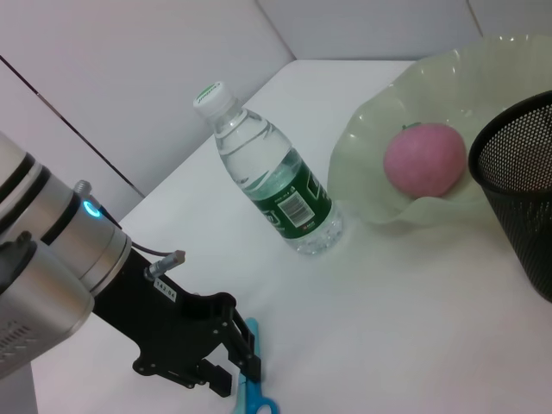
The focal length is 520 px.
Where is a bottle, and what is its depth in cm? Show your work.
Pixel: (273, 185)
Edges: (207, 87), (326, 248)
Size in the image = √((326 - 207)² + (248 - 87)²) = 200 px
True size ≈ 17.9 cm
Distance from the camera = focal length · true size / size in the image = 520 · 17.9 / 200 = 46.5 cm
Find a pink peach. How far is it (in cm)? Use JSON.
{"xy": [423, 159], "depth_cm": 41.8}
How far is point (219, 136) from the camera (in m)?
0.436
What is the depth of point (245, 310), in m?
0.491
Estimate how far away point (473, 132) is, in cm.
47.5
